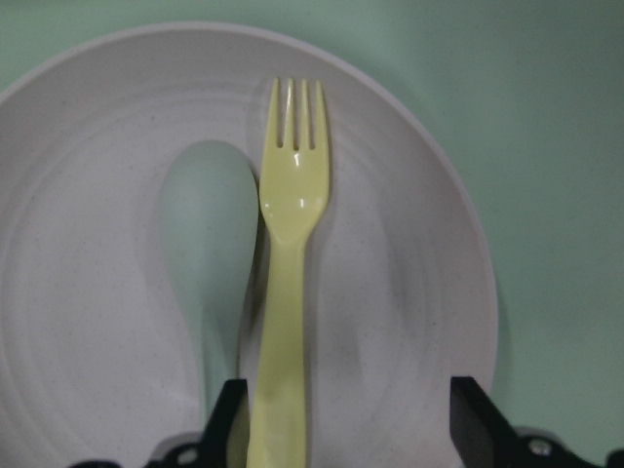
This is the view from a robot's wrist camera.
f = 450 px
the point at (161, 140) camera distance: 166 mm.
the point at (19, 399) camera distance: 171 mm.
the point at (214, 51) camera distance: 150 mm.
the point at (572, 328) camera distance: 177 mm.
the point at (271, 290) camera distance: 164 mm.
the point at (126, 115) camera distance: 162 mm.
